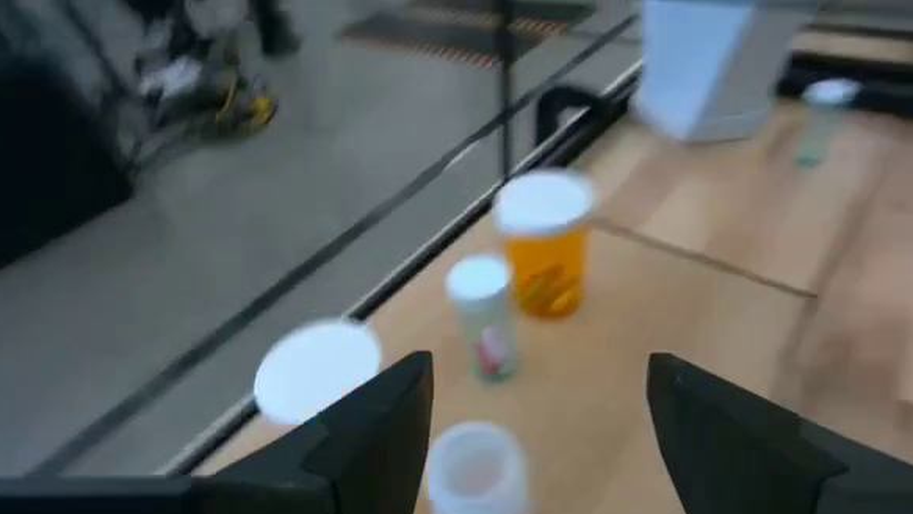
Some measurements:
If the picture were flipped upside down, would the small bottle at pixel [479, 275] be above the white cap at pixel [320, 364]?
no
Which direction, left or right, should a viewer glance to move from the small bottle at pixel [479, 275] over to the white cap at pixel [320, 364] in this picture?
left
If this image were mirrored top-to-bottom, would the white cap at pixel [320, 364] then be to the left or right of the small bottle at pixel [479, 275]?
left
